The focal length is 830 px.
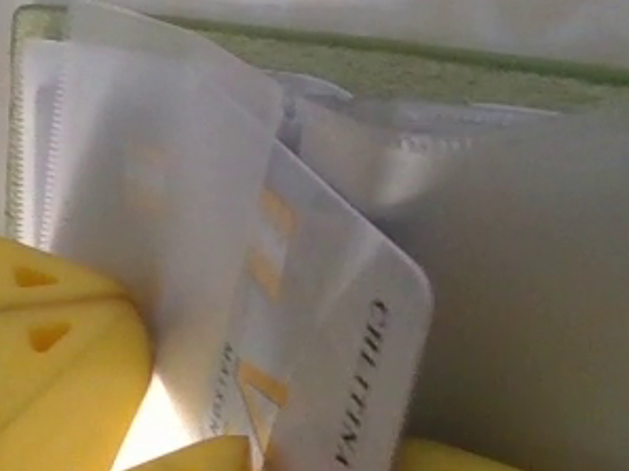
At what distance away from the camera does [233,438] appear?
0.296 ft

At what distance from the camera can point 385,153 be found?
0.301 feet

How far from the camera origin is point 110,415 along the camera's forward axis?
4.53 inches

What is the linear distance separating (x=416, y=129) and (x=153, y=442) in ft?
0.21

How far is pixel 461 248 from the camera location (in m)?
0.09

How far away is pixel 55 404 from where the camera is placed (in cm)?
10.3

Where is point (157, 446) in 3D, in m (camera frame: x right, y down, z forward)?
(-0.023, 0.030, 0.123)

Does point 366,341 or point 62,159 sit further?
point 62,159

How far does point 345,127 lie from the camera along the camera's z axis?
9.4 cm

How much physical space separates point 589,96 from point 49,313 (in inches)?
2.88

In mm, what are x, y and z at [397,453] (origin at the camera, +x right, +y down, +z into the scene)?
(8, 22, 86)

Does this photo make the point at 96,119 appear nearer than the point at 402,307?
No

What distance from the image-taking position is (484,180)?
0.285 feet

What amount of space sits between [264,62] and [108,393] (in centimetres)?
4.9

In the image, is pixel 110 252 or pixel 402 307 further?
pixel 110 252

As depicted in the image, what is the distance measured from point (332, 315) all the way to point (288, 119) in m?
0.03

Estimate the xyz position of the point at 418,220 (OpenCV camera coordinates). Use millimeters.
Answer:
(11, -2, 91)

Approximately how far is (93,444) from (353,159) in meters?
0.05

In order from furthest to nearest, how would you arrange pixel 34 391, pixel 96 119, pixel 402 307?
1. pixel 96 119
2. pixel 34 391
3. pixel 402 307

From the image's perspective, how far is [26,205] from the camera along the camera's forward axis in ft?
0.48

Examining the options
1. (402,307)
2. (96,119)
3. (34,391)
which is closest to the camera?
(402,307)

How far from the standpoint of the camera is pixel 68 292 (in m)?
0.12
